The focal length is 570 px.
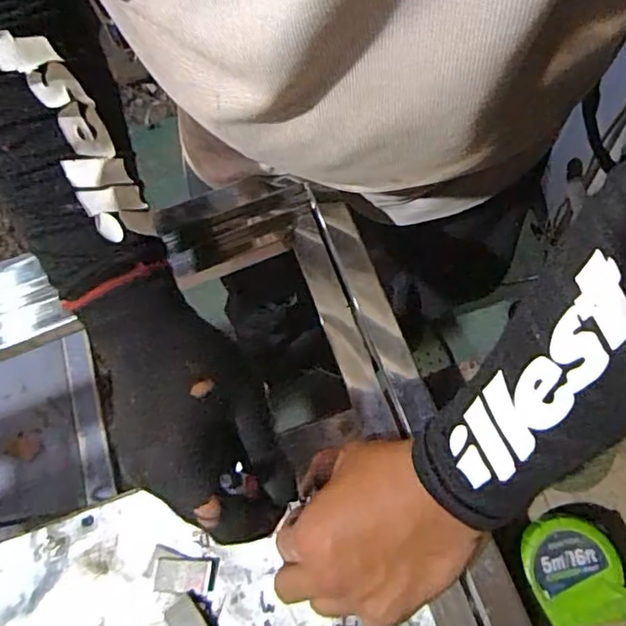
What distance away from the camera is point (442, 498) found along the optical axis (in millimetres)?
327

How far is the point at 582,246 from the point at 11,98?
1.019ft

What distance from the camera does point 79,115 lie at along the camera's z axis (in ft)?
1.114

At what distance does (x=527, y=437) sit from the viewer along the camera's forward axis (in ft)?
0.894

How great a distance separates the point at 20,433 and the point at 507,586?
1.171 m

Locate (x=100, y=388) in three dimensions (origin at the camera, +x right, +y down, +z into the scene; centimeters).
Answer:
(-44.3, 14.8, 131.6)

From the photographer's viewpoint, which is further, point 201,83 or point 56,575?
point 56,575

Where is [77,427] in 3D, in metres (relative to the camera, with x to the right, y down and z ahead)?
(-0.480, 0.226, 1.304)

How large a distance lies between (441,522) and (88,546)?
26.8 centimetres

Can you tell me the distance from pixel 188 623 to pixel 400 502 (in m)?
0.180

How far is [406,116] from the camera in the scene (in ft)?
0.854

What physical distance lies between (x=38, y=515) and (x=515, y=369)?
1.207 metres

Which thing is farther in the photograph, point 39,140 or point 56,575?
point 56,575

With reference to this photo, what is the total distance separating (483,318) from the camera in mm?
1237

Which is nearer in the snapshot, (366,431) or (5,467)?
(366,431)

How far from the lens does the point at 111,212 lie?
0.350 metres

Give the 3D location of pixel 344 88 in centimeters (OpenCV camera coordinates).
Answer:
(1.5, -10.7, 25.8)

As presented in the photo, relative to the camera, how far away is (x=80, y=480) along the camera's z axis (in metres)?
1.285

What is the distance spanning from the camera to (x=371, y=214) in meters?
0.510

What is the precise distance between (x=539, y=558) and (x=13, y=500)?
1135mm

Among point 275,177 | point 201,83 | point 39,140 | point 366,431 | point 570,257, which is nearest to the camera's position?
point 570,257

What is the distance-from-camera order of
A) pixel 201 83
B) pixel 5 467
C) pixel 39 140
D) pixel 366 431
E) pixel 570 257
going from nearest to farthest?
pixel 570 257 → pixel 201 83 → pixel 39 140 → pixel 366 431 → pixel 5 467

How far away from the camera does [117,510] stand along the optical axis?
46.7 cm
